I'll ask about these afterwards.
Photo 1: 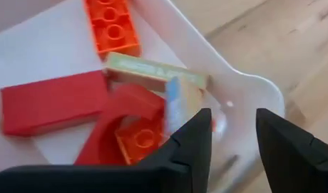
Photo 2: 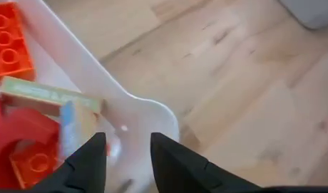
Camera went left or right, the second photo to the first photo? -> Left.
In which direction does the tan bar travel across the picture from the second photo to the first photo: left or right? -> Right.
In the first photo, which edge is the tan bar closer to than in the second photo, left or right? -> Right.
